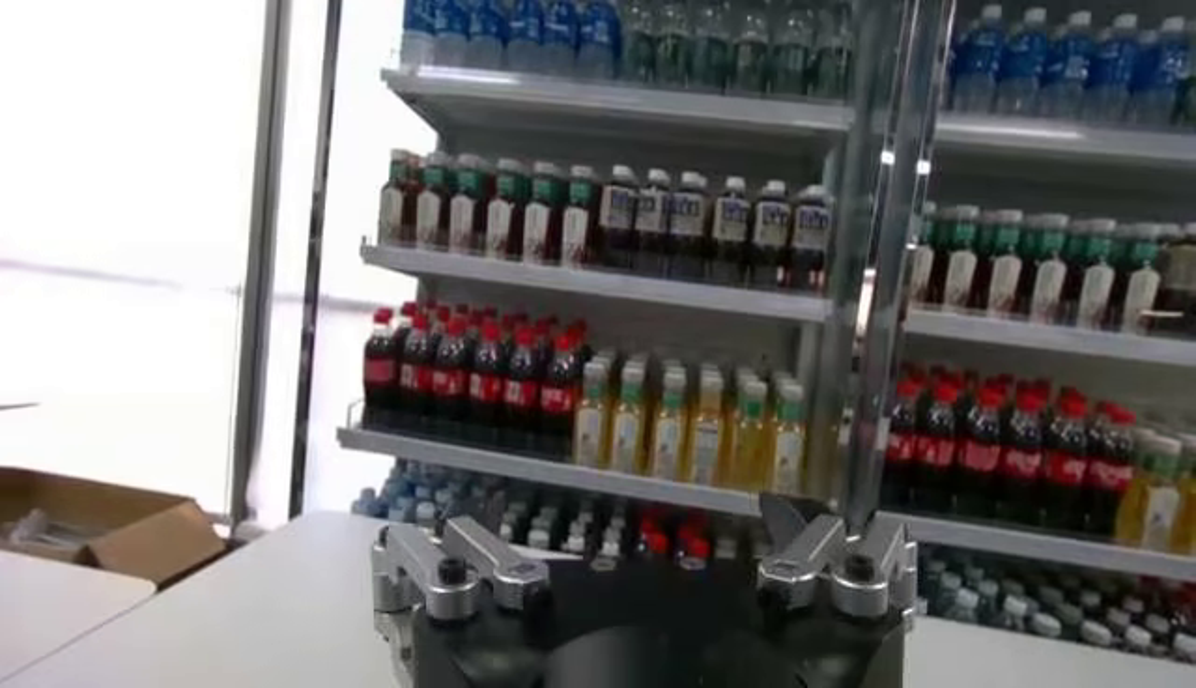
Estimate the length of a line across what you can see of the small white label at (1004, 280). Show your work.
Physical size ≈ 10.4 cm
Edge pixels: (998, 314), (1009, 255)
Size in pixels = √((1009 - 998)² + (314 - 255)²) = 60 px
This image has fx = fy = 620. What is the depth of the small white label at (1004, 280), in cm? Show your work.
Distance = focal length × physical size / size in pixels = 620 × 10.4 / 60 = 107.5 cm
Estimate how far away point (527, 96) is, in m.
1.158
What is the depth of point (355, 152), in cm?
184.1
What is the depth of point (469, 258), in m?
1.155
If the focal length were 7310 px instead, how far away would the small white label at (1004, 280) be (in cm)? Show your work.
Distance = focal length × physical size / size in pixels = 7310 × 10.4 / 60 = 1267.1 cm
